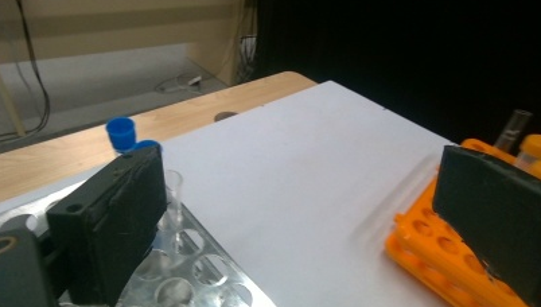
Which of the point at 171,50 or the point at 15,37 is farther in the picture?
the point at 171,50

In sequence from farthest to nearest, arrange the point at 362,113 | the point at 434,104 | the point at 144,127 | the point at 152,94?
the point at 152,94
the point at 434,104
the point at 362,113
the point at 144,127

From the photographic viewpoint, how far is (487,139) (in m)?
0.95

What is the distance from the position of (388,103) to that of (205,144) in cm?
99.1

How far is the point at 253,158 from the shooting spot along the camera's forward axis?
0.37m

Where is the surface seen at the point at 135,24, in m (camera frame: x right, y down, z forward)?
(-0.651, -0.619, 1.388)

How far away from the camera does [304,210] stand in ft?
1.03

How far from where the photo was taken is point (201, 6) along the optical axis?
1553mm

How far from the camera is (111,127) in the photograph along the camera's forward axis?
0.17 m

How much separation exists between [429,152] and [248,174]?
28.6cm

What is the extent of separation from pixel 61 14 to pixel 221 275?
56.81 inches

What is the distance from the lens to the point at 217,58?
6.404 ft

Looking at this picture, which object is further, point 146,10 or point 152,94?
point 152,94

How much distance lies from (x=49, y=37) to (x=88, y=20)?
16.7 centimetres

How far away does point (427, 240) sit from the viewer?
24.5cm

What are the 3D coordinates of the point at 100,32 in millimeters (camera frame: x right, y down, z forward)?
(-774, -548, 1308)

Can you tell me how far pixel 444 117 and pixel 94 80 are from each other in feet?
6.24

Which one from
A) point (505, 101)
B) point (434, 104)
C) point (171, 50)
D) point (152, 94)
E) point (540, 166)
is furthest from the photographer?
point (171, 50)

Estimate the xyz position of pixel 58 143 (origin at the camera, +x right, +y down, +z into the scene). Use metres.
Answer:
(-0.266, -0.013, 0.362)

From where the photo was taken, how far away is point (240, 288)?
0.16m

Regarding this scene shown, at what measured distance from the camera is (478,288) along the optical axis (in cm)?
22.0

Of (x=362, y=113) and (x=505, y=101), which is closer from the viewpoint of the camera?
(x=362, y=113)

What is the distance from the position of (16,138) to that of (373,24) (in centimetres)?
161.4
